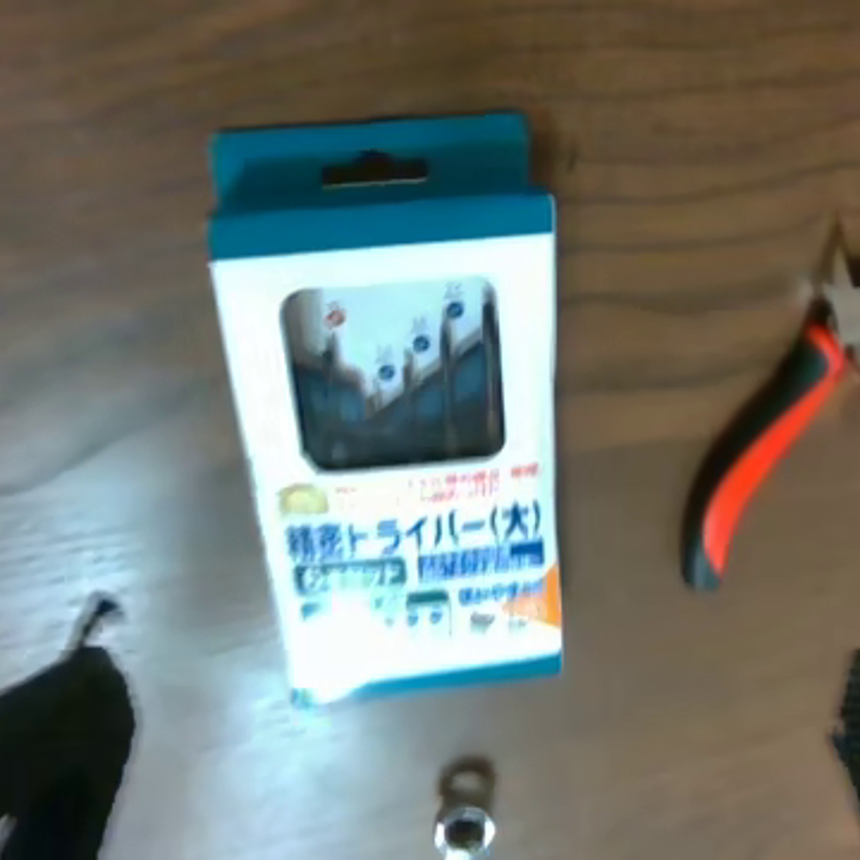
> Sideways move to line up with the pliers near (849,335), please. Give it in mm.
right: 99 millimeters
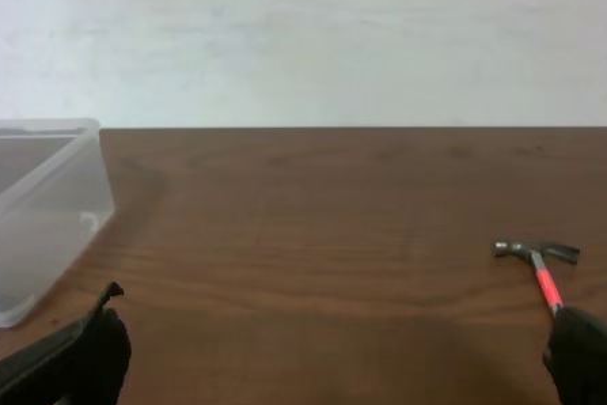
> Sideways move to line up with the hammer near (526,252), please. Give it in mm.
right: 159 millimeters
